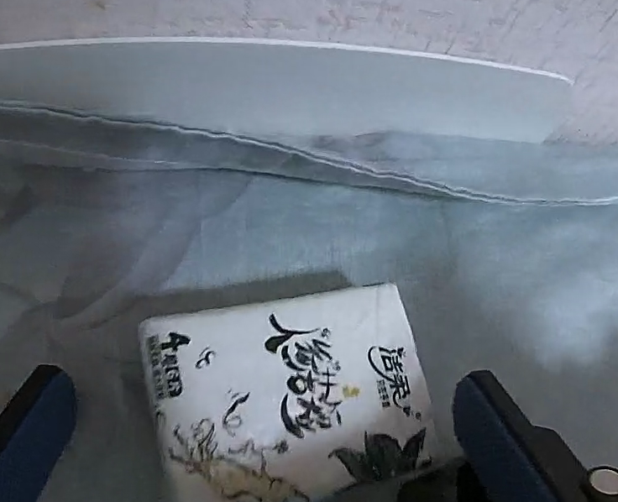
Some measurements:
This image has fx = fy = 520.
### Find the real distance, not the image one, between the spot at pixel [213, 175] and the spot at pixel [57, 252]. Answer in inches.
2.0 inches

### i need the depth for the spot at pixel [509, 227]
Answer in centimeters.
17.3 centimeters

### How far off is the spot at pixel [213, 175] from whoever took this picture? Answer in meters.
0.153 meters

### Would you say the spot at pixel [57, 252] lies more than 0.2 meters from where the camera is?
no

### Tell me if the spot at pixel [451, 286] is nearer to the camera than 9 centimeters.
no

